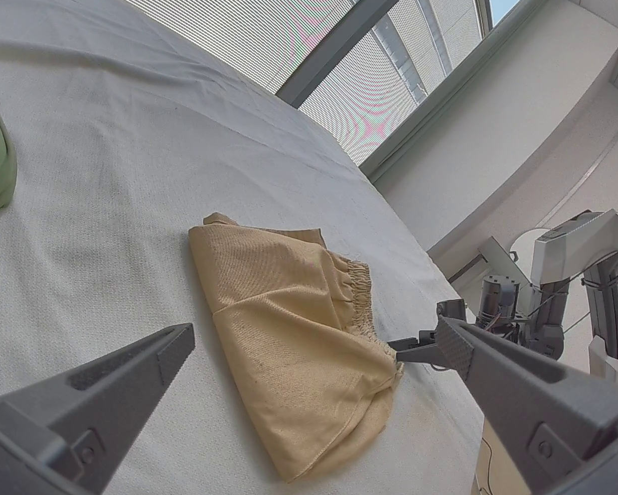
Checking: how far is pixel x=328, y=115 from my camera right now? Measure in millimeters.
Approx. 1521 mm.

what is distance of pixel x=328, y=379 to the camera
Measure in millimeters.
Approx. 231 mm.

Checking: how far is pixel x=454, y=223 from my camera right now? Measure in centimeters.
Approx. 184.1 cm.

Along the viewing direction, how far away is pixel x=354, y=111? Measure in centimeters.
Approx. 158.1 cm.

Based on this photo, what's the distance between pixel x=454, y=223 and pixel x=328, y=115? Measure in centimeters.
Approx. 124.7 cm.

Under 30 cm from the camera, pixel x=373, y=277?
No.

